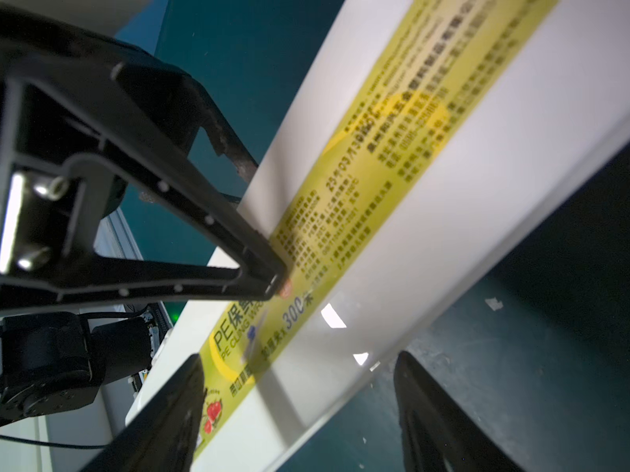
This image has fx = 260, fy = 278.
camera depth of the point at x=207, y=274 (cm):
9.0
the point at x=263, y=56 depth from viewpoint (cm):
23.2
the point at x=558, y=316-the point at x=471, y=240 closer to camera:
point at x=471, y=240
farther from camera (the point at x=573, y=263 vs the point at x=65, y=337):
point at x=65, y=337
